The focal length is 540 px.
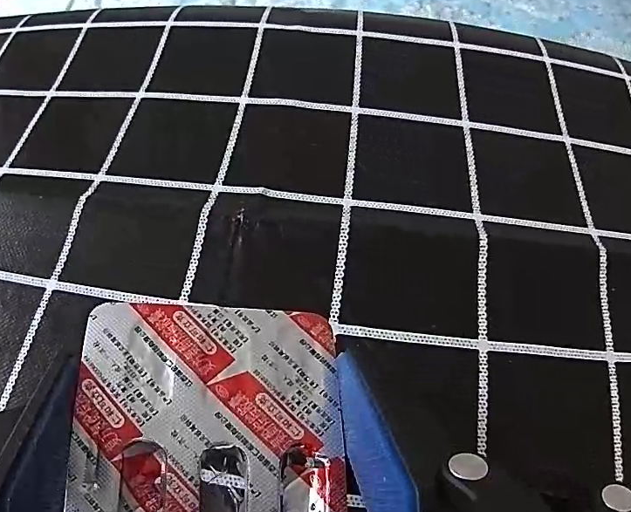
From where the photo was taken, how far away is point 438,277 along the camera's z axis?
0.164 m

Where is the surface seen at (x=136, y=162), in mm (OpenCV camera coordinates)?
(-66, -35, 189)

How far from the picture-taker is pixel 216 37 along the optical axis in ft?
0.769

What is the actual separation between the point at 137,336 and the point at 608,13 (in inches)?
42.84

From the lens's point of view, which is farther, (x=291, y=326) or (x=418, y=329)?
(x=418, y=329)

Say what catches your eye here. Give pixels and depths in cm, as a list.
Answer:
- black cloth [482, 155]: 19.4 cm

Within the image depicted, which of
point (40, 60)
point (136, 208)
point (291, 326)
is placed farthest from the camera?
point (40, 60)

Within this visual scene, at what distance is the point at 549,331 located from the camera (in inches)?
6.09

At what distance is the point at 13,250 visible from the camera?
0.166 m

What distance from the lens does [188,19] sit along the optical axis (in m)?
0.243

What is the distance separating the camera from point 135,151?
19.3 centimetres

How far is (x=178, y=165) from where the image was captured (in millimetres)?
189

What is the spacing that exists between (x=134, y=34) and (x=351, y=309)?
0.177 m

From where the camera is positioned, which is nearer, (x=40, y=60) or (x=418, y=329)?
(x=418, y=329)

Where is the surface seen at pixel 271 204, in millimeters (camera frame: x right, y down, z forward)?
(-14, -17, 179)

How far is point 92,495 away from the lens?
0.267 feet

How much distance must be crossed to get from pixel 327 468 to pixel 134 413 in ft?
0.120

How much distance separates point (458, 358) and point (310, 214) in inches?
2.63
